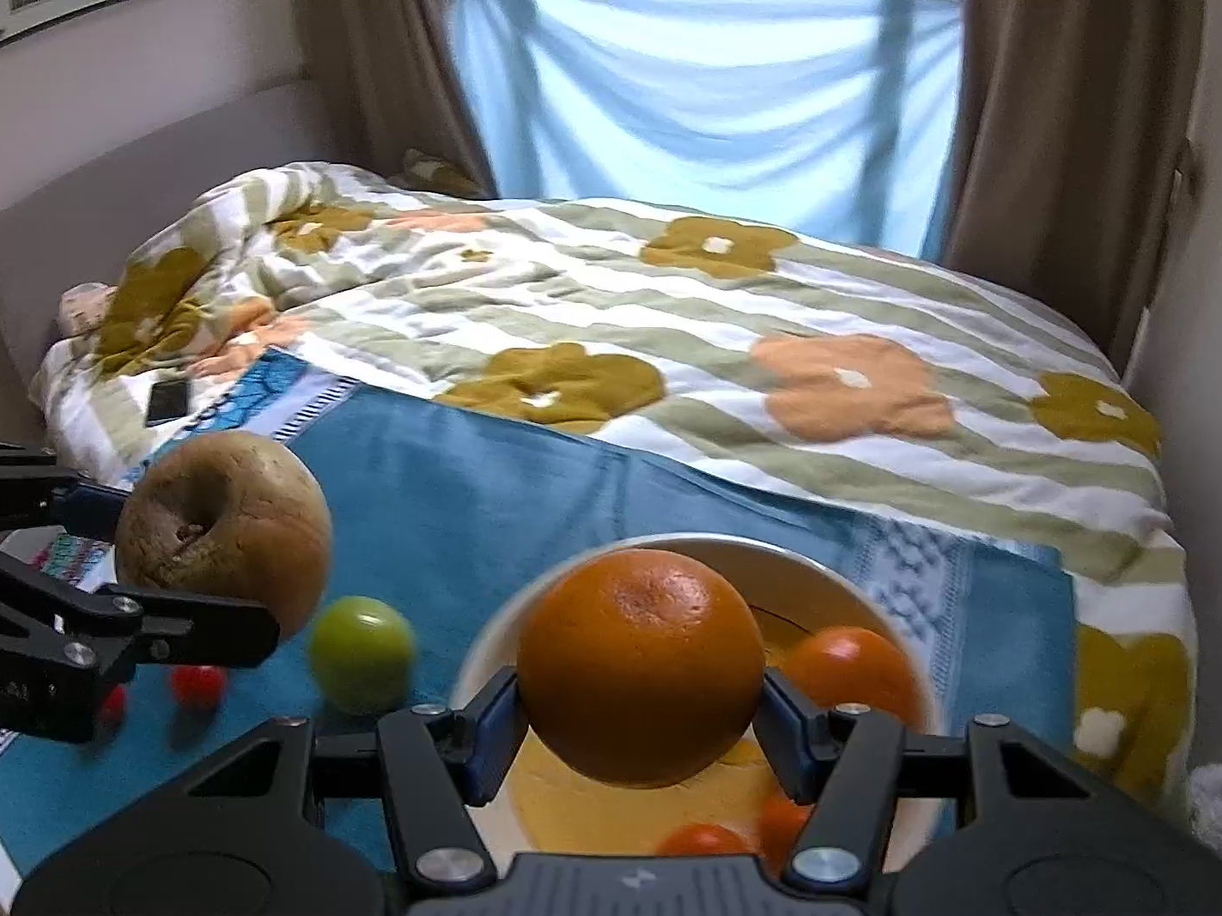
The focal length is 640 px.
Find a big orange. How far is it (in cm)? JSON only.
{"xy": [643, 657], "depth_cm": 11.4}
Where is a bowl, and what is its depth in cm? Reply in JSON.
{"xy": [791, 594], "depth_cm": 30.6}
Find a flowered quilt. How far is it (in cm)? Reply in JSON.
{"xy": [753, 354], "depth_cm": 85.6}
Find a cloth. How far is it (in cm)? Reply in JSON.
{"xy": [1078, 94], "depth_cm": 81.0}
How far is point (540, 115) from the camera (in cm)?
146.6
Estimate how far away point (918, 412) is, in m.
0.774
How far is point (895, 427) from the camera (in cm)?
75.7
